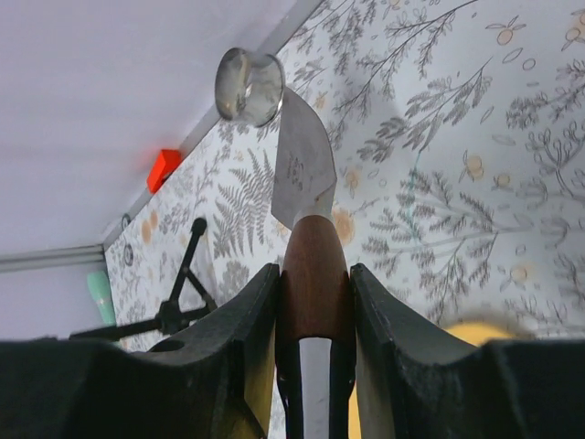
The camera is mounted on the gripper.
> what is distance of the surface at x=546, y=197 to the camera
Use centimetres.
Around 20.4 centimeters
> the surface at x=95, y=123 vs the surface at x=180, y=38, which is further away
The surface at x=95, y=123
> Estimate how far from the lens the surface at x=559, y=108 is. Use centimetres.
Around 19.7 centimeters
> Tell me the distance from the viewpoint to the surface at x=154, y=245. Use centimetres.
Around 62.7 centimeters
> Need the farther of the surface at x=68, y=253 and the surface at x=176, y=319 from the camera.
The surface at x=68, y=253
> Measure the surface at x=95, y=123 to the surface at x=68, y=253, straight line. Use centimetres.
Around 50.5 centimeters
